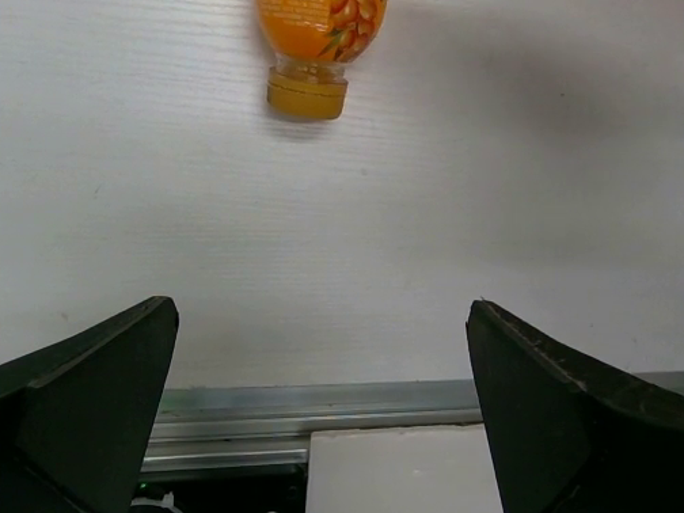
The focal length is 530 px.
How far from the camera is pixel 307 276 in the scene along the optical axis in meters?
0.32

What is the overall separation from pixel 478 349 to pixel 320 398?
0.696ft

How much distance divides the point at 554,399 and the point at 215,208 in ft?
0.78

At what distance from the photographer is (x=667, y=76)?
13.11 inches

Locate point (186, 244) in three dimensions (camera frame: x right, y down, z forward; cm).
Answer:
(-8.7, -0.6, 29.7)

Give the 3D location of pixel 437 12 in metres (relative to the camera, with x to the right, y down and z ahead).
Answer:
(0.054, -0.137, 0.297)

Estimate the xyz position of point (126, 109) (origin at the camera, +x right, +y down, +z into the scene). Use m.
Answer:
(-0.113, -0.077, 0.276)

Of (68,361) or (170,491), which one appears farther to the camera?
(170,491)

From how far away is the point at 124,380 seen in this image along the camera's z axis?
0.12m

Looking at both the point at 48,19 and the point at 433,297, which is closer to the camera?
the point at 48,19

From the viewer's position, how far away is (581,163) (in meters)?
0.34

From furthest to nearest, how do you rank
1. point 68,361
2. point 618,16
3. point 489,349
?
point 618,16 → point 489,349 → point 68,361

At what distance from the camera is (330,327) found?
325mm

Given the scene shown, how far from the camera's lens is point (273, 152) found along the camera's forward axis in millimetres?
296

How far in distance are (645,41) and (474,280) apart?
0.18 metres

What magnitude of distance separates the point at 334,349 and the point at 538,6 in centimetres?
23.6

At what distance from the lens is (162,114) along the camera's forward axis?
0.28 meters

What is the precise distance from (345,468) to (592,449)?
0.28 m

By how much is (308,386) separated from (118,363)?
0.23m

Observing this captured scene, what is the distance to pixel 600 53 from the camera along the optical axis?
0.32m

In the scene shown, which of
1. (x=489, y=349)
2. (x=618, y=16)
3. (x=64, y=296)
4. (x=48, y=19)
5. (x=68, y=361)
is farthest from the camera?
(x=618, y=16)

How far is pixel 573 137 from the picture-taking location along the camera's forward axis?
0.33m

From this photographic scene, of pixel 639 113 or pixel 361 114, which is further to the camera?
pixel 639 113
